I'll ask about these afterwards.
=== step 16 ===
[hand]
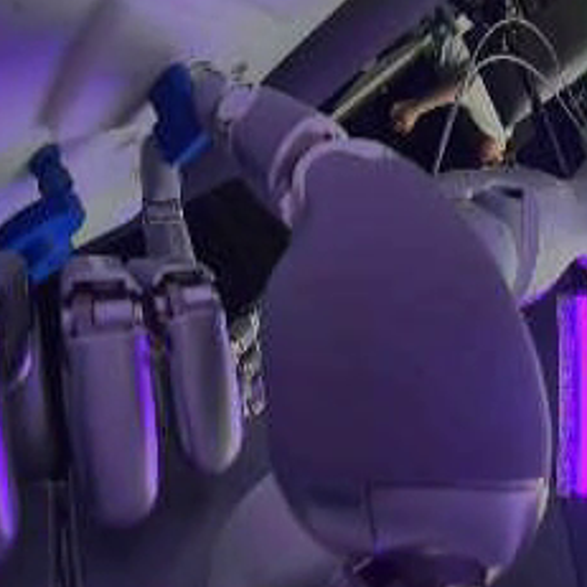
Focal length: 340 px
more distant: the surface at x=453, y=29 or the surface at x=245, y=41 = the surface at x=453, y=29
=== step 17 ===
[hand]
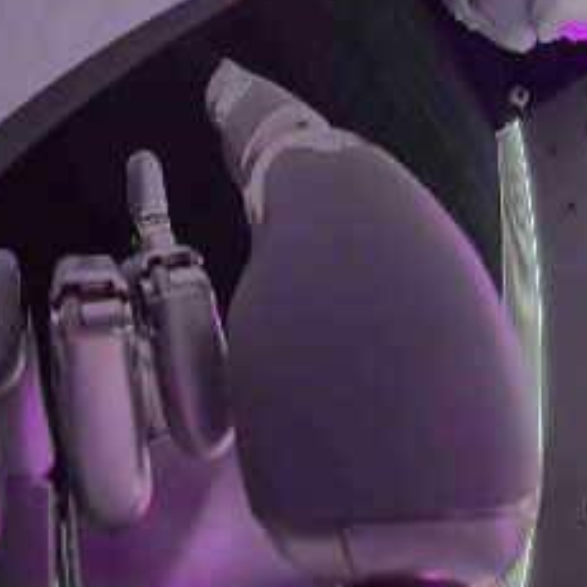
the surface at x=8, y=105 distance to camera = 14.7 centimetres
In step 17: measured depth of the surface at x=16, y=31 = 11.2 centimetres
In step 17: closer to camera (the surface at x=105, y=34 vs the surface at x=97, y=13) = the surface at x=97, y=13
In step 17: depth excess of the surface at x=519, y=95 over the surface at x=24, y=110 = 220.8 centimetres
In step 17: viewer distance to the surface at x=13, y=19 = 10.4 centimetres
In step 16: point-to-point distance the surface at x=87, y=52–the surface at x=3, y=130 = 3.6 centimetres
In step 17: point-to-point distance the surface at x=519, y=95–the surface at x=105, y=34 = 324.4 centimetres
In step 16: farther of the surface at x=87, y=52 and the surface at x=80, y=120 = the surface at x=80, y=120
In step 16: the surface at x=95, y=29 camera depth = 7.1 centimetres
